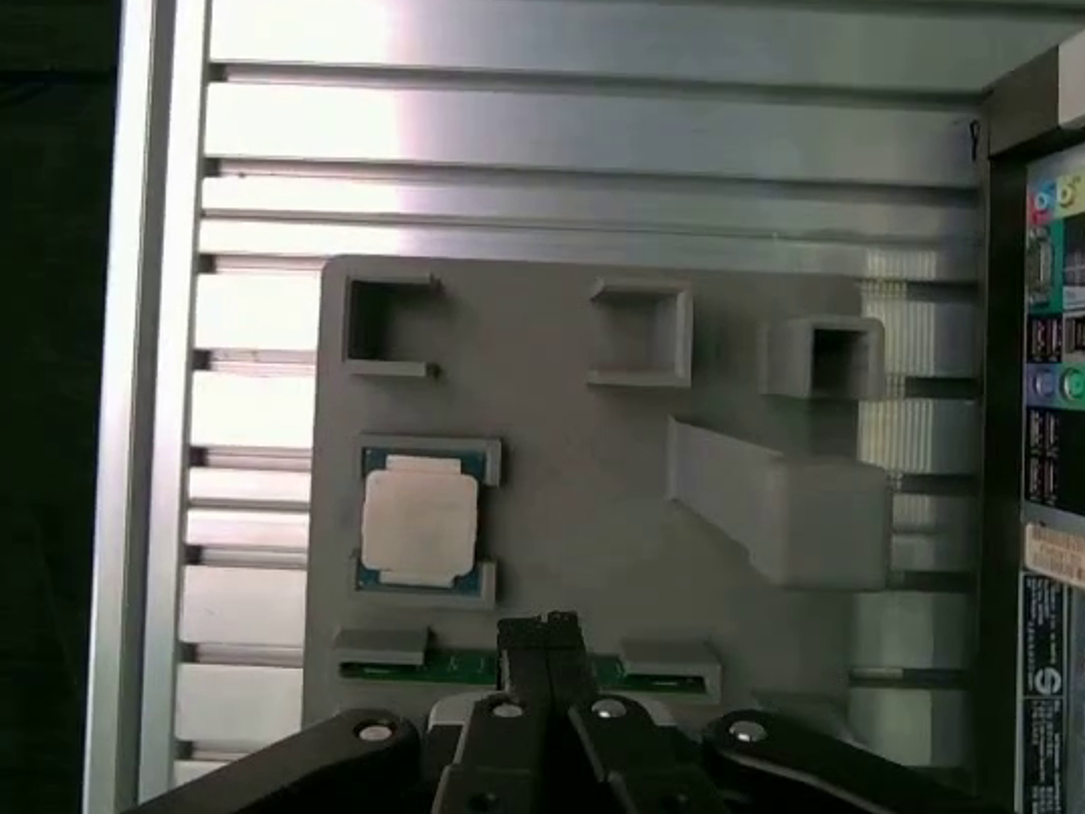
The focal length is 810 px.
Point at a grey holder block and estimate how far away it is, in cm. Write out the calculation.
Position in the image: (809, 516)
Opposite edges: (762, 574), (788, 456)
Apparent span = sqrt((788 - 762)^2 + (574 - 456)^2) = 121 px
True span: about 2.8 cm
Depth = focal length * true span / apparent span = 810 * 2.8 / 121 = 18.7 cm
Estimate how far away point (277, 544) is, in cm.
32.7
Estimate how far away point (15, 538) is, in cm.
115.7
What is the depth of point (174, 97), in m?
0.33
